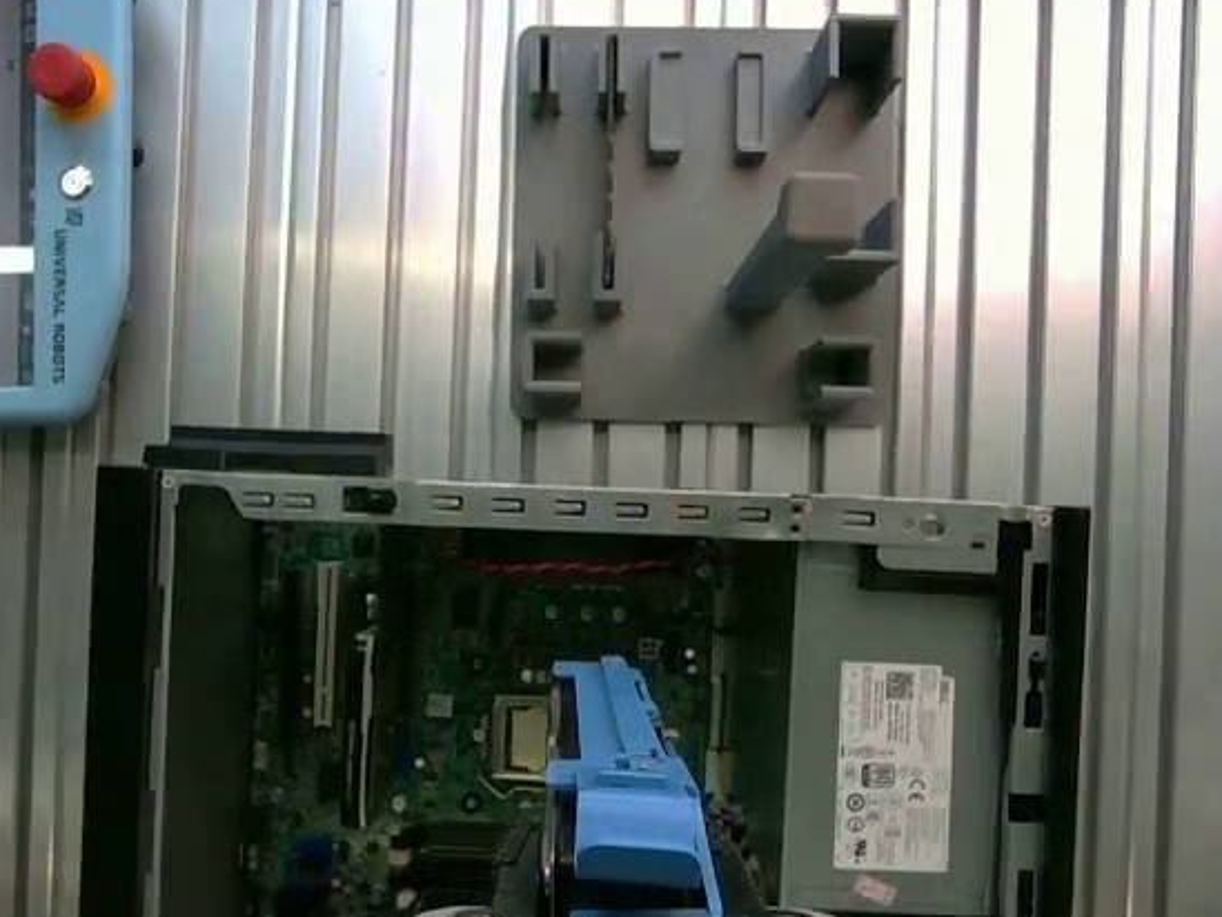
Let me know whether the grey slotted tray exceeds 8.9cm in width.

yep

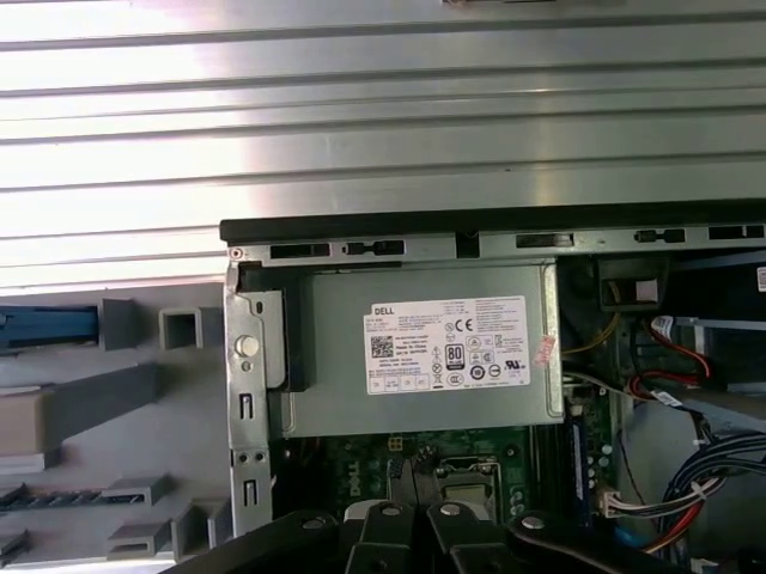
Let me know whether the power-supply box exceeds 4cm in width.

yep

